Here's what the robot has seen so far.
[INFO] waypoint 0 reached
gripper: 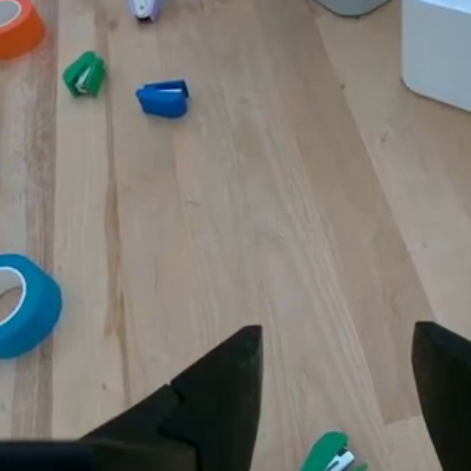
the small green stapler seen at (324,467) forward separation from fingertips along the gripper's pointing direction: 0.092 m
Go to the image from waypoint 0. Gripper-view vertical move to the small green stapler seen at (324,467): down
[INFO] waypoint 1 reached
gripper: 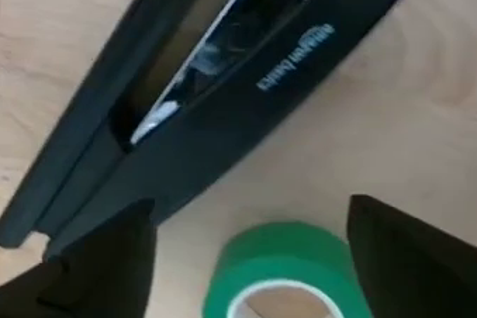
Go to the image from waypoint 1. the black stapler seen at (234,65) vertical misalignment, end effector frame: up by 0.029 m
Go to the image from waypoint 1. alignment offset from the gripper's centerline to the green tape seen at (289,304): right by 0.023 m, down by 0.078 m
